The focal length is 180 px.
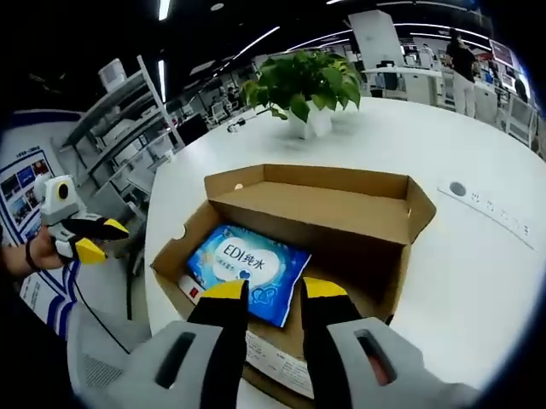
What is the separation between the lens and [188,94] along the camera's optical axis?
15.508 feet

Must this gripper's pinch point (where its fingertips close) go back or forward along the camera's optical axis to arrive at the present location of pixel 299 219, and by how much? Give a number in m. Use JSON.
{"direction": "forward", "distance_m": 0.060}

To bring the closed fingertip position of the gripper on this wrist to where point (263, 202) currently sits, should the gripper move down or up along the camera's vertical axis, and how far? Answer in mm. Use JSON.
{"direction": "up", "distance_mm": 54}

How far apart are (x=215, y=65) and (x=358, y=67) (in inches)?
180.23

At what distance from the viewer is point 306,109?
15.34 inches

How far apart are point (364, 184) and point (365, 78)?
438.4cm

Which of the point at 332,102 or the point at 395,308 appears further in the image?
the point at 332,102

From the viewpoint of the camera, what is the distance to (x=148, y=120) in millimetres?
1609

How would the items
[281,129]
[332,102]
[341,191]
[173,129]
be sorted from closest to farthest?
[341,191] → [332,102] → [281,129] → [173,129]

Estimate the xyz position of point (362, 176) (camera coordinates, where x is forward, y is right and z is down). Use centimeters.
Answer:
(26.5, 14.3, -4.0)

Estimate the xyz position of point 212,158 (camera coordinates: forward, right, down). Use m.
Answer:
(0.771, -0.278, -0.198)

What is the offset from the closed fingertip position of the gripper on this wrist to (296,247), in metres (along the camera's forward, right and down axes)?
(0.098, 0.018, 0.004)

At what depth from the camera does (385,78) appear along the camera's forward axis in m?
2.700

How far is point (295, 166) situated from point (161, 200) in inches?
23.48

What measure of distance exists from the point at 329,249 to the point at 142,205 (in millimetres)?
2450

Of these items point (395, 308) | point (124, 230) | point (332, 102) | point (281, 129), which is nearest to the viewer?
point (395, 308)

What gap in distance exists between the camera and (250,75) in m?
5.156

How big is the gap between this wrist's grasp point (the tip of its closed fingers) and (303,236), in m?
0.076

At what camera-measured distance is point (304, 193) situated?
11.31 inches

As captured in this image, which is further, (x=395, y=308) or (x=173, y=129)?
(x=173, y=129)

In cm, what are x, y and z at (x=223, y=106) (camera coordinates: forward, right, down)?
(483.7, -153.7, -294.0)

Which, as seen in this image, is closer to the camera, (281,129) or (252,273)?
(252,273)

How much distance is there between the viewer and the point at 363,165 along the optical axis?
0.354 meters

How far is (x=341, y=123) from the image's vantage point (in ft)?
1.858

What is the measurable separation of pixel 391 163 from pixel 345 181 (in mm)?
151

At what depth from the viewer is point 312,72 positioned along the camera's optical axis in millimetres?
376

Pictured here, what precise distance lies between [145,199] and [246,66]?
18.357ft
